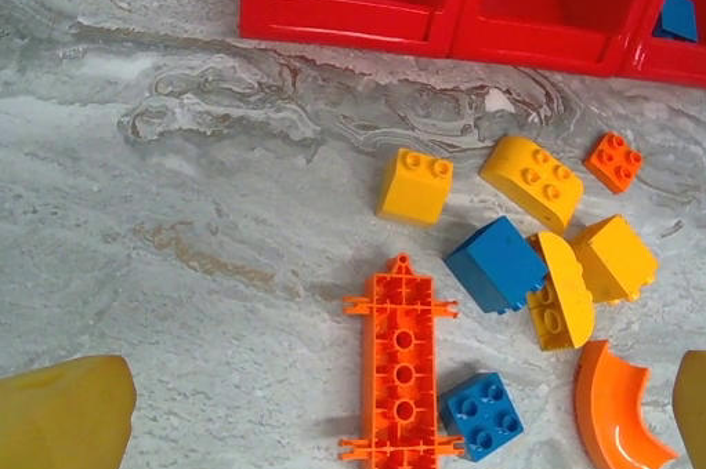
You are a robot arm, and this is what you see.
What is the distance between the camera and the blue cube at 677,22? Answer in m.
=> 0.388
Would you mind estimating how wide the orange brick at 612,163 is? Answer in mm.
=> 31
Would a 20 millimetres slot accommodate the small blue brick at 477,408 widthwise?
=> no
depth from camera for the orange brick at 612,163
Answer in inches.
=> 13.9
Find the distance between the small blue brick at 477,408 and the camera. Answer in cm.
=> 26.3
